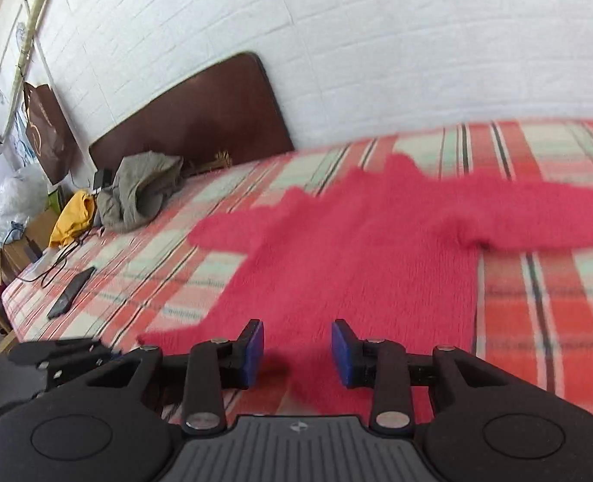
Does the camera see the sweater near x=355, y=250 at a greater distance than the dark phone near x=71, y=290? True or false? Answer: False.
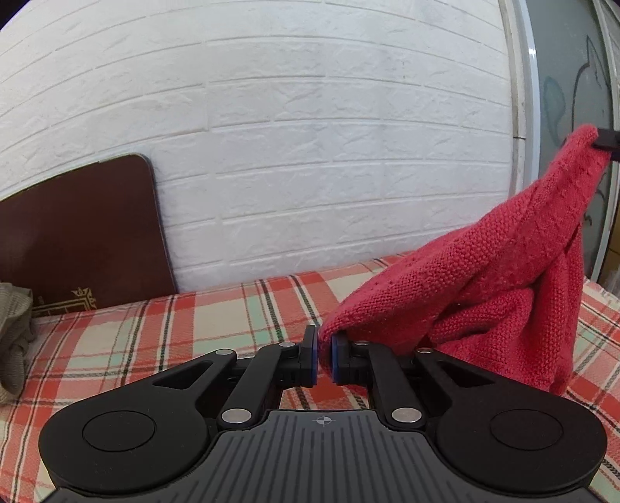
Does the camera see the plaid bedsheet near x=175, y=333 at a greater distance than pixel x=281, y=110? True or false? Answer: False.
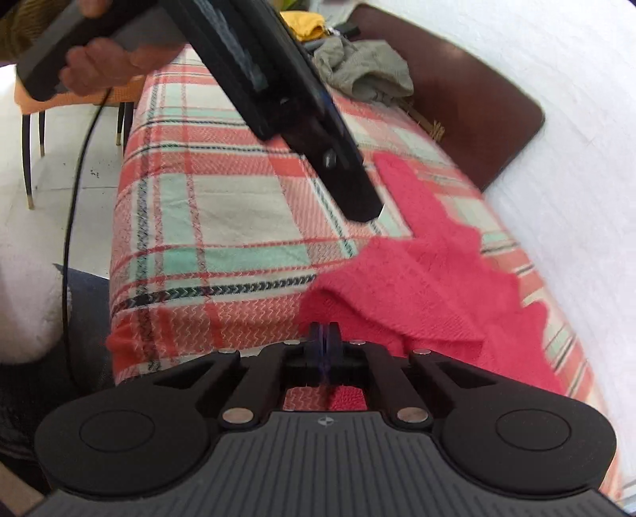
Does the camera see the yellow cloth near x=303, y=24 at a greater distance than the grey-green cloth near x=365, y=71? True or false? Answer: True.
